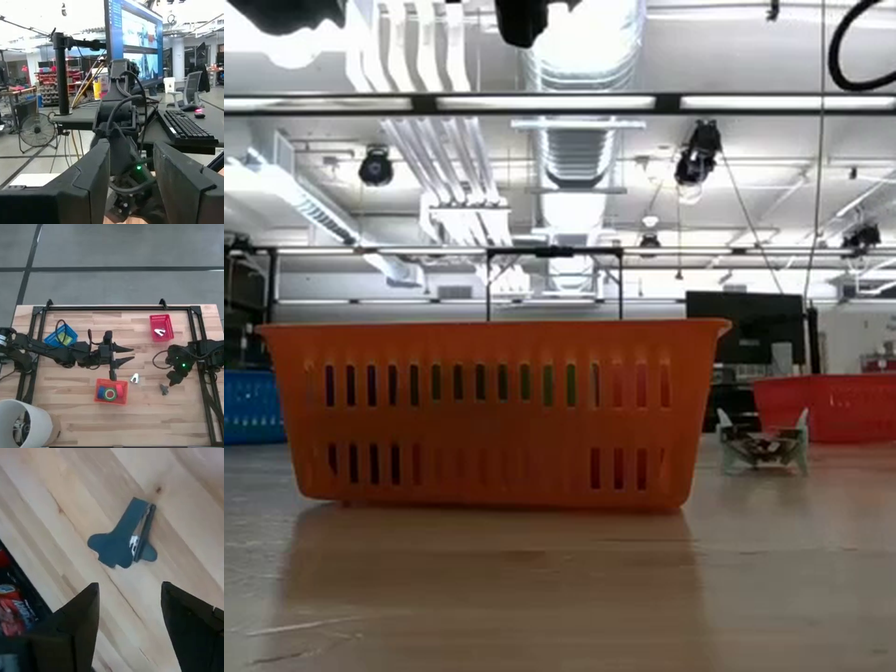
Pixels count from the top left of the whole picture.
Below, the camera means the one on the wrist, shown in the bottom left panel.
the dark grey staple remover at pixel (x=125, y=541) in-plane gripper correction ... left by 0.00 m, up by 0.02 m
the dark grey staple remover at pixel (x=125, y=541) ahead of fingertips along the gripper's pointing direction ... 0.04 m
